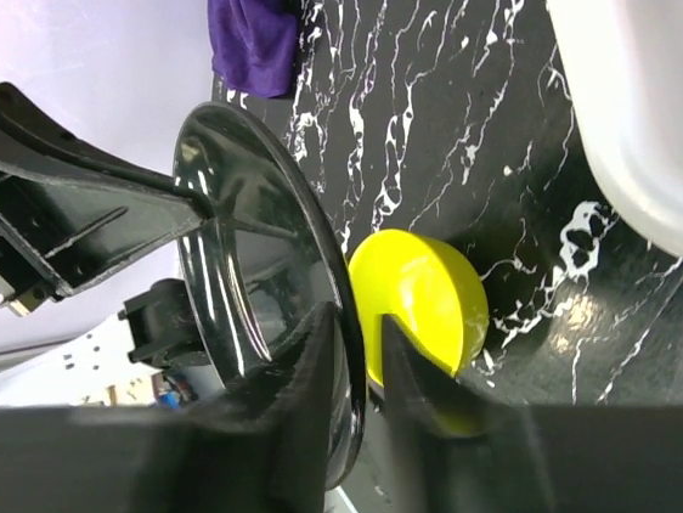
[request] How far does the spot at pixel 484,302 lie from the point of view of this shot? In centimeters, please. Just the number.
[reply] 30.0
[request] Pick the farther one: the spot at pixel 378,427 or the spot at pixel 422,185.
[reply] spot at pixel 378,427
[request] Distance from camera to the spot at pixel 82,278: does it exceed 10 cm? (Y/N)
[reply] Y
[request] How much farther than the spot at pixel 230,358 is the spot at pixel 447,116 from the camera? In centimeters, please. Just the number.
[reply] 7.8
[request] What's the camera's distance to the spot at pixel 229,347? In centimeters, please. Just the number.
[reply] 24.5
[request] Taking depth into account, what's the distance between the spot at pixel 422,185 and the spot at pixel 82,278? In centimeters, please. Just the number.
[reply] 22.8
